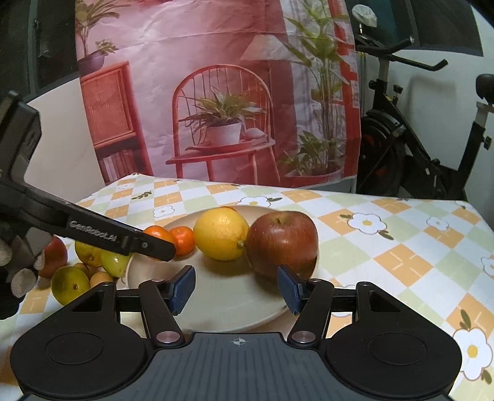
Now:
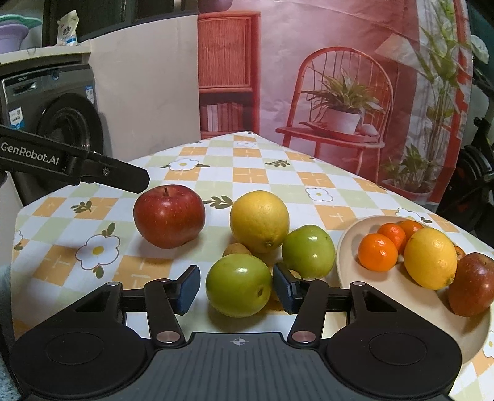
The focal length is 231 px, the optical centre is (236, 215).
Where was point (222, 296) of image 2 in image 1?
[56, 293]
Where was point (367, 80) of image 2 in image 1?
[239, 88]
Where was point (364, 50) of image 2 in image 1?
[229, 62]
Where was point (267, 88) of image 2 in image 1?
[148, 128]
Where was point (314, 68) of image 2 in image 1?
[185, 96]
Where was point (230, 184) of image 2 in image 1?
hidden
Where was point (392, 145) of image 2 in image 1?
[283, 138]
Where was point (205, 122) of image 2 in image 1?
[106, 174]
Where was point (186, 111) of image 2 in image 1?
[96, 166]
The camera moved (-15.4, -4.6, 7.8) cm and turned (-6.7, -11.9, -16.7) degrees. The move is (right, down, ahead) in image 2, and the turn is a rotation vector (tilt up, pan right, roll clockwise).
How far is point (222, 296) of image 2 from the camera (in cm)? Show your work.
Match in image 1: (56, 293)
Lens distortion: too large to triangulate
Depth by eye ≈ 14.4 cm
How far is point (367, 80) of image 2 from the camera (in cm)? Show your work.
Match in image 1: (239, 88)
Lens distortion: too large to triangulate
Depth by eye ≈ 63.5 cm
